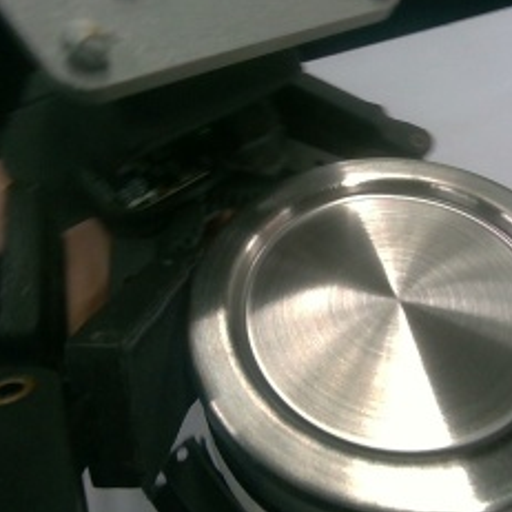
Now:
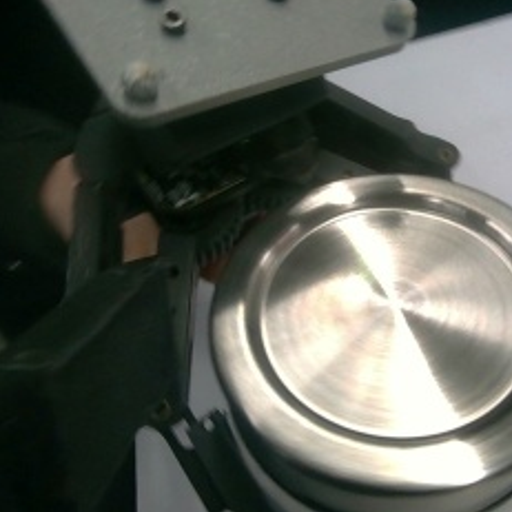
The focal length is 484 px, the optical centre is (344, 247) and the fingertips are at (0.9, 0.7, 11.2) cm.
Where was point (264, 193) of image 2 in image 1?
[229, 189]
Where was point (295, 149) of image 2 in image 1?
[262, 138]
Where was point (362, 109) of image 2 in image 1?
[328, 94]
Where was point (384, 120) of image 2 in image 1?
[352, 105]
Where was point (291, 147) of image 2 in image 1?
[257, 136]
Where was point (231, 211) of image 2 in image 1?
[192, 211]
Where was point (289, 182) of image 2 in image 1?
[256, 176]
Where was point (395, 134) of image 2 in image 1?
[365, 119]
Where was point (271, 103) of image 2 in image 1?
[234, 83]
